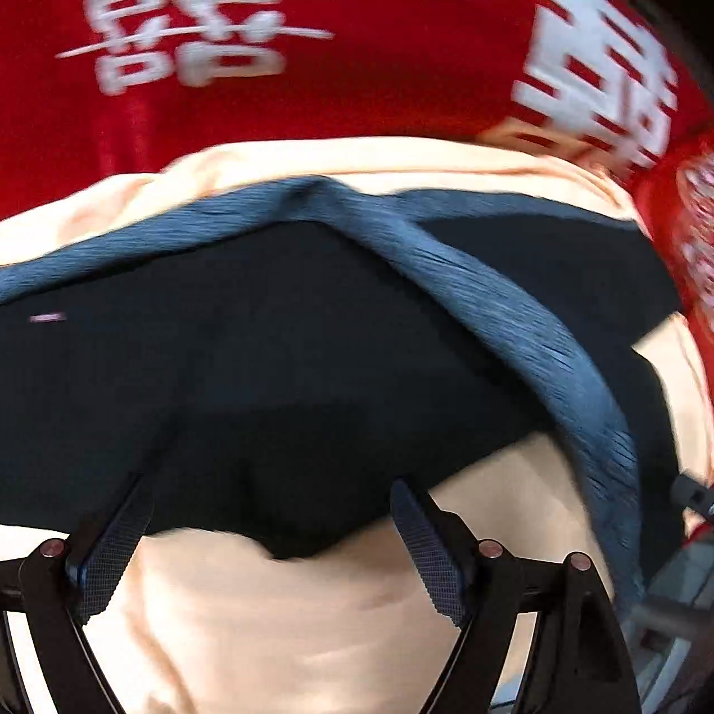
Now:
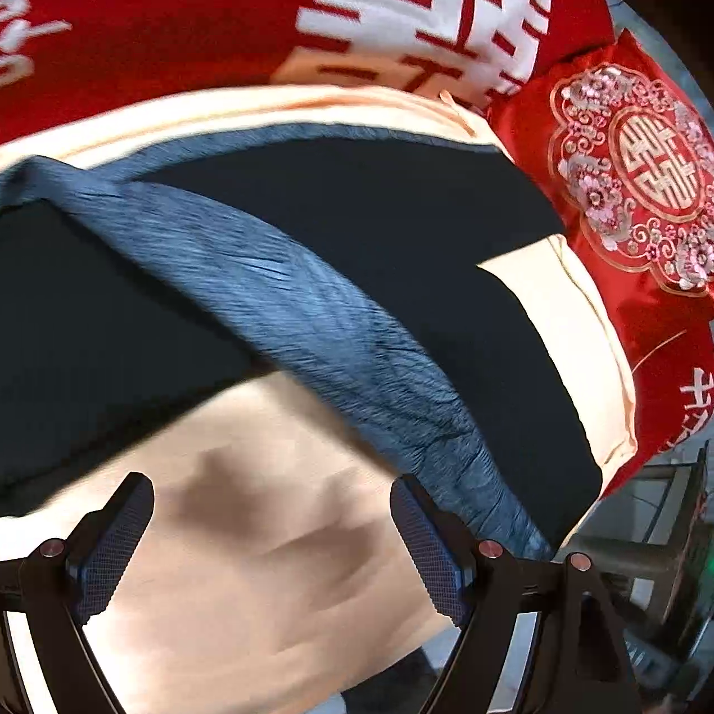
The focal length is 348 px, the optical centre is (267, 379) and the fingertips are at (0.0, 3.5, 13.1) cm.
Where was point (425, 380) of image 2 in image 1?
[623, 450]
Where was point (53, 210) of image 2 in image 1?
[333, 236]
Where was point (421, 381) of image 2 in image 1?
[621, 451]
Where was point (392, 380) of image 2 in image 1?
[608, 447]
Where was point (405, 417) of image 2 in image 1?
[608, 476]
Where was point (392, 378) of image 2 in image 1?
[608, 446]
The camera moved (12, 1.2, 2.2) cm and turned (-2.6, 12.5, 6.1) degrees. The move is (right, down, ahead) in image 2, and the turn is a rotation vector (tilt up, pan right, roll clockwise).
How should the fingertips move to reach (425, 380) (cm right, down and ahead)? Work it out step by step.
Match in image 1: (623, 450)
Lens distortion: too large to triangulate
Depth ≈ 16.8 cm
Right of the camera ≈ 8.3 cm
Down from the camera ≈ 0.0 cm
Offset = (right, down, depth) - fingertips = (8.3, 0.0, 16.8) - (0.0, 3.5, 13.1) = (8.3, -3.5, 3.7) cm
Would the fingertips close on that exact spot? no
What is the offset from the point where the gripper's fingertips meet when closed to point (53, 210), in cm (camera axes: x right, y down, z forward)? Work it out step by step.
Match in image 1: (333, 236)
Lens distortion: too large to triangulate
Depth ≈ 15.6 cm
Right of the camera ≈ -12.4 cm
Down from the camera ≈ -9.8 cm
Offset = (right, down, depth) - fingertips = (-12.4, -9.8, 15.6) - (0.0, 3.5, 13.1) = (-12.4, -13.3, 2.5) cm
Would the fingertips close on that exact spot? no
